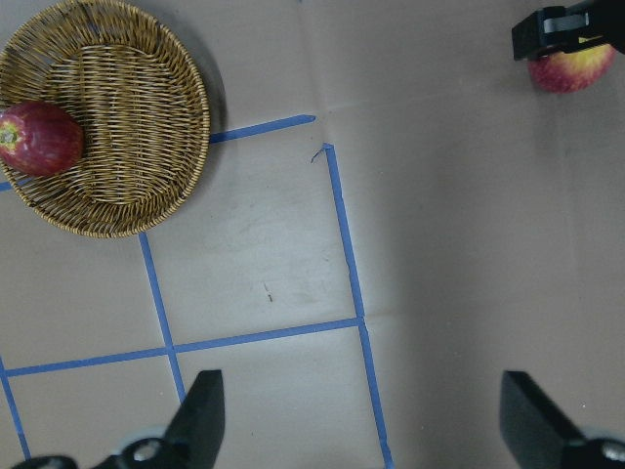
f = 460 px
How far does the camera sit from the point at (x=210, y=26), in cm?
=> approx. 48.5 centimeters
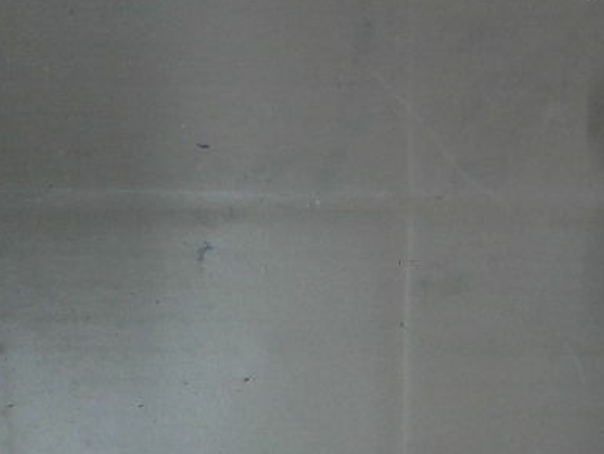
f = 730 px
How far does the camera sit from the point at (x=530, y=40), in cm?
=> approx. 41.2 centimeters
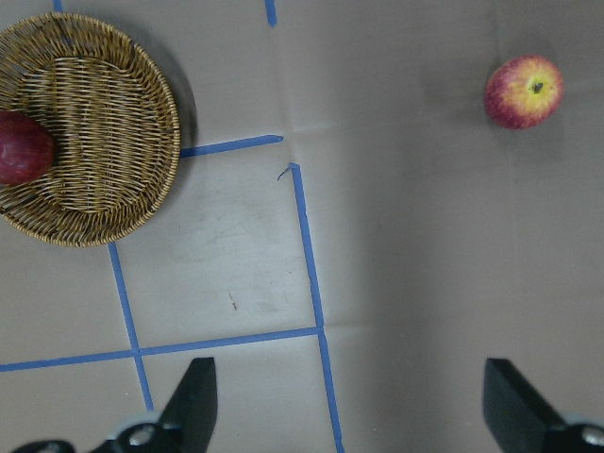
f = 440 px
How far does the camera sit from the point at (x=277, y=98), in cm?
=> approx. 48.9 centimeters
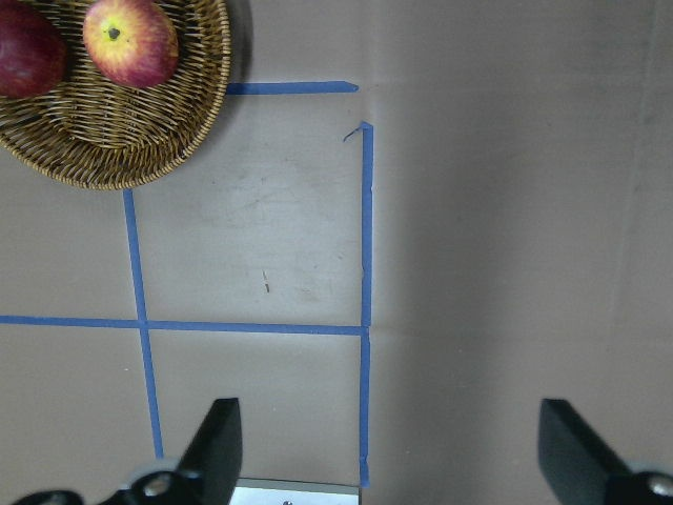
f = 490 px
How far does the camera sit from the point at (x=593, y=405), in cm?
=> approx. 51.8 centimeters
